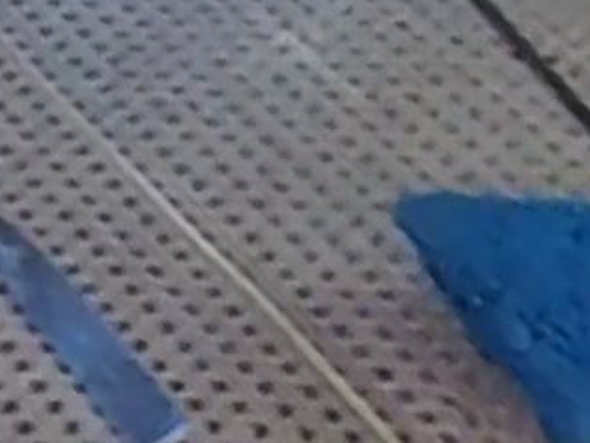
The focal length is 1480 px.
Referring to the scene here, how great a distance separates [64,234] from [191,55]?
107mm

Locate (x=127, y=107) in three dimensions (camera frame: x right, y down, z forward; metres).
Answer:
(-0.074, -0.051, 0.673)

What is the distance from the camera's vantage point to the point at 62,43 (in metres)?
0.70

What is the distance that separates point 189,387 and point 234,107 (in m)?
0.14

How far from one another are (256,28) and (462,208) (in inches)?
7.11

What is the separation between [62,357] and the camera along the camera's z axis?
60.0cm

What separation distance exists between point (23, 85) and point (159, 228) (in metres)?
0.11

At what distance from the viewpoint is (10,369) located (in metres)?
0.60

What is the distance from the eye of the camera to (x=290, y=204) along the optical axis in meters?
0.63

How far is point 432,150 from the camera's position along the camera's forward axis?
0.64 metres

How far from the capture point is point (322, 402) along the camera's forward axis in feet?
1.89

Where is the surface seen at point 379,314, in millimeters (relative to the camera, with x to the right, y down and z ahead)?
(34, 38, 599)

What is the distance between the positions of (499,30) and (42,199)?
0.22 meters

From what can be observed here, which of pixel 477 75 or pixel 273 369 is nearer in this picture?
pixel 273 369

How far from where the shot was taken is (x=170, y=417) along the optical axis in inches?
22.76

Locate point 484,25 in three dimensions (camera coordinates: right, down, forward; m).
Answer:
(0.088, -0.091, 0.680)

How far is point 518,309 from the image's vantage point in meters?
0.53

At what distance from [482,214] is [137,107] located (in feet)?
0.63

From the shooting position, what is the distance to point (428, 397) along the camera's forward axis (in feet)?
1.87
